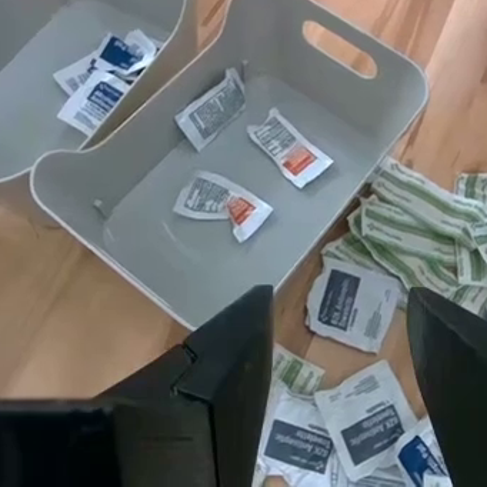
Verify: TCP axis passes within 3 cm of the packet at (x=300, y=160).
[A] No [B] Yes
[B] Yes
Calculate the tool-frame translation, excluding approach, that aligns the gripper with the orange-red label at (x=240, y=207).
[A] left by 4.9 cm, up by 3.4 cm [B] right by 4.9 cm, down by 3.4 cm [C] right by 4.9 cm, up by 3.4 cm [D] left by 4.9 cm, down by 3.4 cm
[D] left by 4.9 cm, down by 3.4 cm
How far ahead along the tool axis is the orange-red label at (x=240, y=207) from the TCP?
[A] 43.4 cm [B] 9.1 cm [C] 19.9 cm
[C] 19.9 cm
